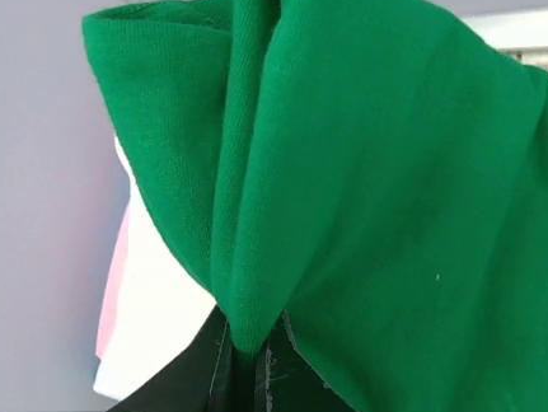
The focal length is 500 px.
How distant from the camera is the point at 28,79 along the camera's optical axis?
357 millimetres

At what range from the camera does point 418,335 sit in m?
0.166

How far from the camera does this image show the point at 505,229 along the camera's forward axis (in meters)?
0.195

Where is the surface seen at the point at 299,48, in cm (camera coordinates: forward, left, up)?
(9.8, -0.5, 3.0)

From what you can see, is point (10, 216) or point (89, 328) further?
point (89, 328)

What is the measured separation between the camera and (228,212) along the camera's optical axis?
0.101 metres

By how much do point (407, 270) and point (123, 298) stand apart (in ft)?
0.781

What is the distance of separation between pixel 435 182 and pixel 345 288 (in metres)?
0.053

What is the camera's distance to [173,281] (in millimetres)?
297

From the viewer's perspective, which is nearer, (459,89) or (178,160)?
(178,160)

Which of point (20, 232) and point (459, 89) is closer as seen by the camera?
point (459, 89)

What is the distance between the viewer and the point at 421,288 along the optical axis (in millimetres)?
168

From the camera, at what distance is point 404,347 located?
0.162m

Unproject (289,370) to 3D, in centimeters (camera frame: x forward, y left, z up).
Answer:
(9.0, -0.3, -3.1)

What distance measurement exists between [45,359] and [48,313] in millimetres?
38

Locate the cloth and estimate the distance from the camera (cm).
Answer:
(411, 204), 16.4 cm

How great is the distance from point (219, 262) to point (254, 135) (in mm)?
26

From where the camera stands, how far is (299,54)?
98mm
